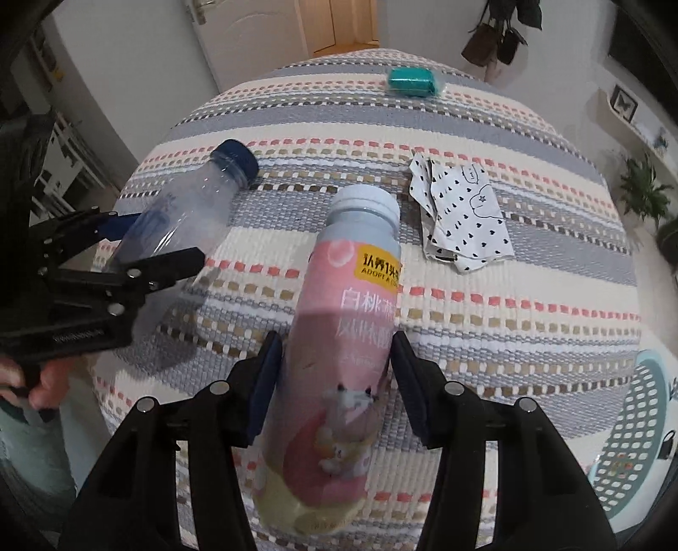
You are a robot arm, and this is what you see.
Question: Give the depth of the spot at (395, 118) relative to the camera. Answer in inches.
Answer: 8.5 inches.

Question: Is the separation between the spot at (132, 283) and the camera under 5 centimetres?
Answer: Nope.

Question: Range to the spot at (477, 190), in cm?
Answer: 16.5 centimetres.

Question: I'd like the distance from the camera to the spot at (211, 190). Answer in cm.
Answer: 15.6 centimetres.

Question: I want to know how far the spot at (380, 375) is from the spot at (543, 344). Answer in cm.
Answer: 12.0 centimetres.

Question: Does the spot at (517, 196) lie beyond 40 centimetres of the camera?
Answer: Nope.

